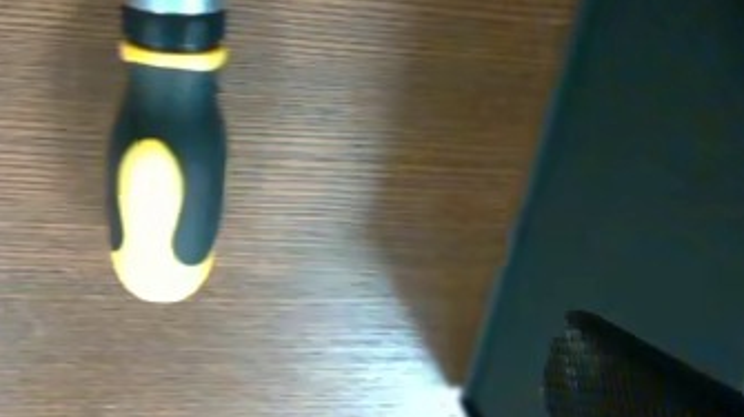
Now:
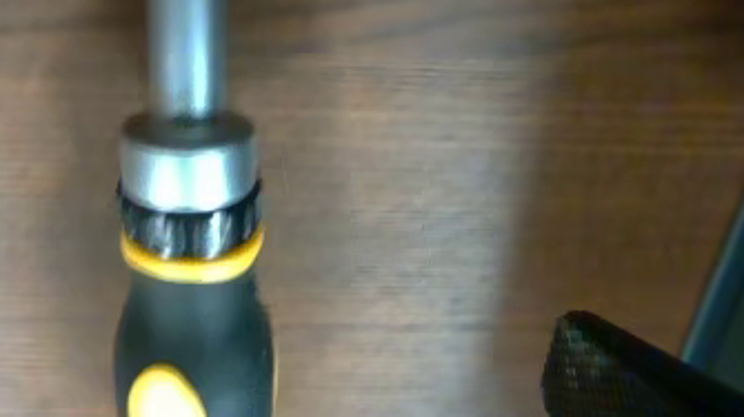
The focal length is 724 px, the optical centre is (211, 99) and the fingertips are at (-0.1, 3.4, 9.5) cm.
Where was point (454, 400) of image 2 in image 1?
[356, 225]
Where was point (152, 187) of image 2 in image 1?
out of view
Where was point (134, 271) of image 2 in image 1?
[131, 64]
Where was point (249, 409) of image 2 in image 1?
[211, 184]
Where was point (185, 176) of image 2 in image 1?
out of view
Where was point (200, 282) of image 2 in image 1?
[182, 69]
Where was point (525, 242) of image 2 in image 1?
[410, 86]
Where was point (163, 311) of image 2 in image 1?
[152, 94]
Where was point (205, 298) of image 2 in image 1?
[184, 87]
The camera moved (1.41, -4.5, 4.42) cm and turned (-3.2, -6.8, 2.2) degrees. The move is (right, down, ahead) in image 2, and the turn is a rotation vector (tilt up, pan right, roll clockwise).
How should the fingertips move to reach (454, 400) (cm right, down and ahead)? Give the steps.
Match in image 1: (356, 225)
Lens distortion: small
Corrected for the turn = (356, 225) rotated by (3.2, 6.8, -2.2) degrees = (451, 180)
Parallax in y = 180 - 400 = -220 px
Pixels from centre = 180 - 99 = 81 px
Depth = (focal length · move down - pixels from centre · move ahead) / parallax = (724 · (-4.5) - 81 · 4.42) / (-220) = (-3258 - 358.02) / (-220) = -3616.02 / (-220) = 16.4 cm
Right of the camera = (x - centre x) · depth / focal length = (454 - 211) · 16.4 / 724 = 5.5 cm
Down from the camera = (y - centre y) · depth / focal length = (400 - 99) · 16.4 / 724 = 6.8 cm
From the fingertips = (right, down, depth) - fingertips = (5.5, 6.8, 16.4) - (-0.1, 3.4, 9.5) = (5.6, 3.4, 6.9) cm
Between the fingers? no
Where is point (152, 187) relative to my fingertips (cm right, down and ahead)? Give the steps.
Match in image 1: out of view, so can't triangulate
Depth by eye ≈ 11.2 cm
Right of the camera = (x - centre x) · depth / focal length = (152 - 211) · 11.2 / 724 = -0.9 cm
Down from the camera = (y - centre y) · depth / focal length = (187 - 99) · 11.2 / 724 = 1.4 cm
From the fingertips = (right, down, depth) - fingertips = (-0.9, 1.4, 11.2) - (-0.1, 3.4, 9.5) = (-0.8, -2.0, 1.7) cm
Between the fingers? no
